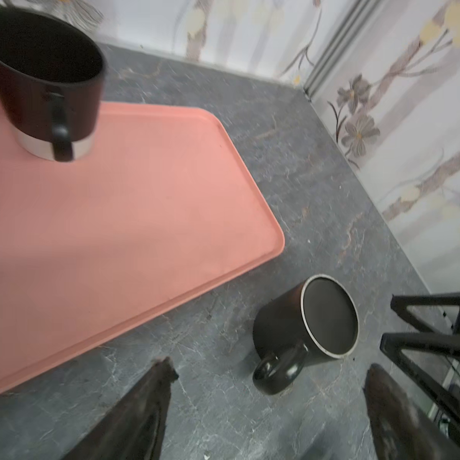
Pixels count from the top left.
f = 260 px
Q: Which side of the image has the dark mug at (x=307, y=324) in it, right or left?
A: right
Q: If a hook dragged the dark mug horizontally until it reached the nearer side edge of the picture, would it move right or left?
A: right
